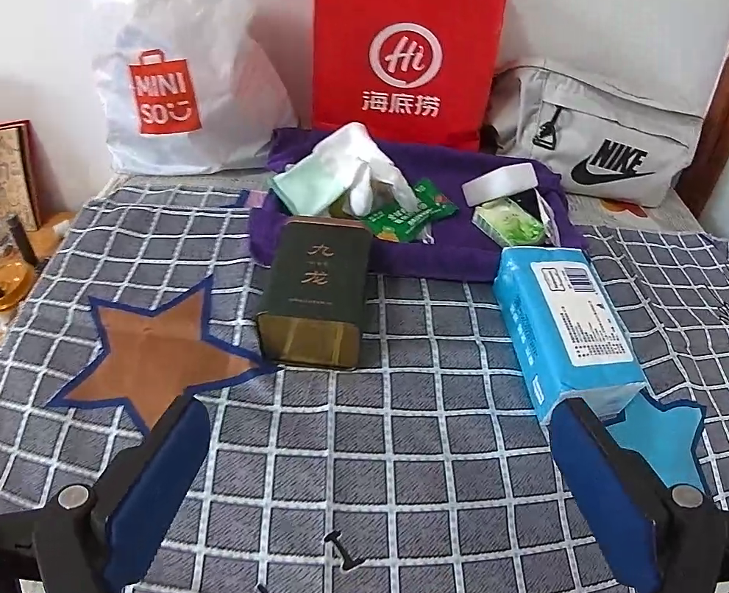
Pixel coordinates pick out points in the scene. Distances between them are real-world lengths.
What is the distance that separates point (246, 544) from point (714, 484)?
1.291 ft

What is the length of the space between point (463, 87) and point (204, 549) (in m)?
0.555

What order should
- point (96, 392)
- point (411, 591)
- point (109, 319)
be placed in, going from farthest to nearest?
point (109, 319)
point (96, 392)
point (411, 591)

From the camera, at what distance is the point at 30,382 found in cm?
31.1

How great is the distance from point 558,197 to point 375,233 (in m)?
0.250

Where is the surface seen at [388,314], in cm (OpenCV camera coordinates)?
(2.2, 1.6, 41.6)

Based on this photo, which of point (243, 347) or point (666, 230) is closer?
point (243, 347)

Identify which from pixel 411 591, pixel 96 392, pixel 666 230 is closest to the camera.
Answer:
pixel 411 591

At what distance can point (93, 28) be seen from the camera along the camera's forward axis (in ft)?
1.322

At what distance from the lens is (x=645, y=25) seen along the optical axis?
0.532 m

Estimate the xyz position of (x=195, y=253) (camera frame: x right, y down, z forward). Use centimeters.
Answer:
(-17.7, -4.4, 45.0)

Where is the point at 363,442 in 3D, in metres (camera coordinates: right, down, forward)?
(-0.002, 0.108, 0.325)

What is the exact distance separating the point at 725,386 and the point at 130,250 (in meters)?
0.670

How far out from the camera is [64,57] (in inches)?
21.98

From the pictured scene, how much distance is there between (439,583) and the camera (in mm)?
254

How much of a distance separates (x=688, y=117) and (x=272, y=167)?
621 millimetres

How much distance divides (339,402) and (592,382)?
196 millimetres

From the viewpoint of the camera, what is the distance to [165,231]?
18.49 inches

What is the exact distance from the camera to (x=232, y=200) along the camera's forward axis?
20.23 inches

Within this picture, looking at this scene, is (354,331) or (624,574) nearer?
(624,574)

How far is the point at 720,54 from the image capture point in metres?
0.541

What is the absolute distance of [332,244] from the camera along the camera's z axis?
1.254 feet
